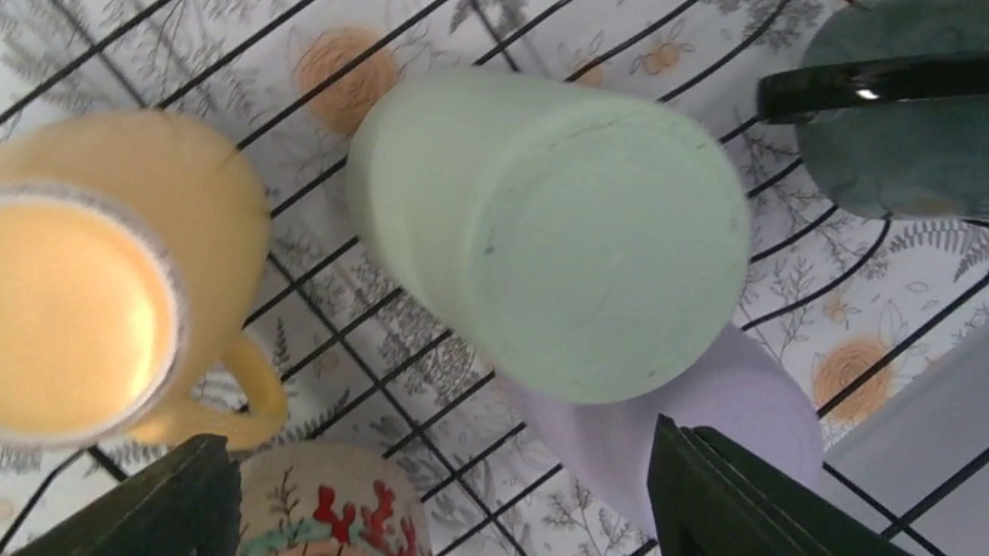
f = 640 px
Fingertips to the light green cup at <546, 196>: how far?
Distance is 0.049m.
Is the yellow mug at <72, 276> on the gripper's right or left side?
It's left for the yellow mug at <72, 276>.
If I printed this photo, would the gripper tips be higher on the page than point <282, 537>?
Yes.
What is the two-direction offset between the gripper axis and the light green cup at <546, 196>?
You'd move 0.015m right and 0.029m up.
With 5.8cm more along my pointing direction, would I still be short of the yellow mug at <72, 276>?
no
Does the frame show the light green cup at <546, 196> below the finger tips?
No.
